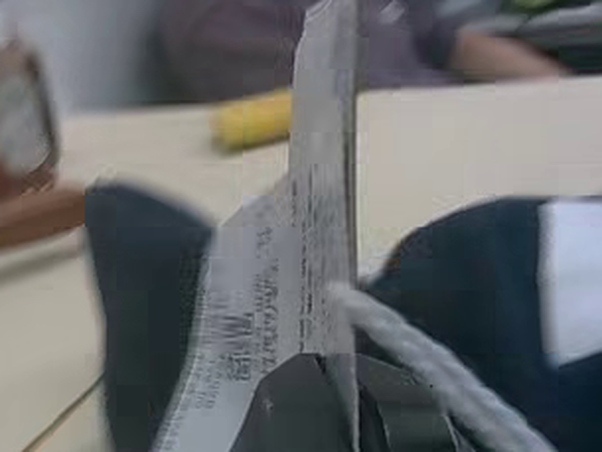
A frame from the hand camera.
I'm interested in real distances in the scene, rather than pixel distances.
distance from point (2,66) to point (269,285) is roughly 49 cm
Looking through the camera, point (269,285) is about 13 cm away.
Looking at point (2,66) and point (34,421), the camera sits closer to point (34,421).
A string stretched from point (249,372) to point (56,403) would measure 21 cm.
